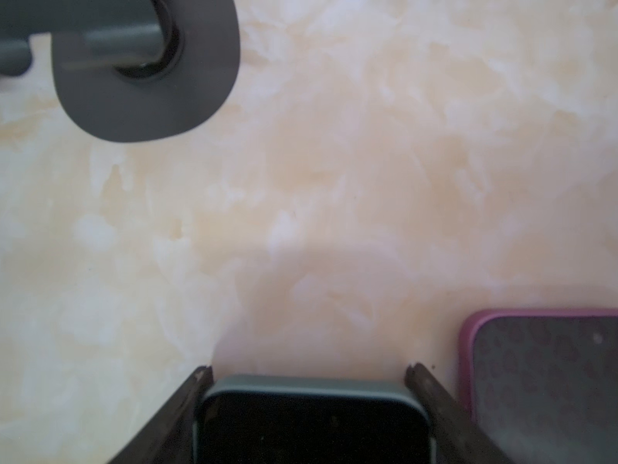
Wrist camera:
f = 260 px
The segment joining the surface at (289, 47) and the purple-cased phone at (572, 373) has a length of 155 millimetres.
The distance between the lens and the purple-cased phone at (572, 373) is 88 millimetres.
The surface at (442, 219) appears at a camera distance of 104 millimetres.
